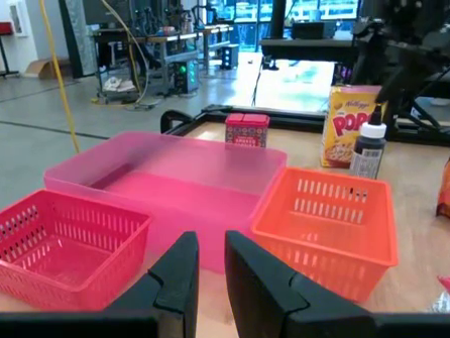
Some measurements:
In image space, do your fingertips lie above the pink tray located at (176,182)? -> No.
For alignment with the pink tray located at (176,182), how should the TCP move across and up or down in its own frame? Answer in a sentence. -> In the gripper's frame, pointing the fingers straight at the pink tray located at (176,182) calls for a shift of 0.01 meters to the left and 0.11 meters down.
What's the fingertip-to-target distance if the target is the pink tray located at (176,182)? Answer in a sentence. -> The Euclidean distance from the gripper fingertips to the pink tray located at (176,182) is 0.40 meters.
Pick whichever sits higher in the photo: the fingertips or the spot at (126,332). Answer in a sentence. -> The fingertips are higher in the photo.
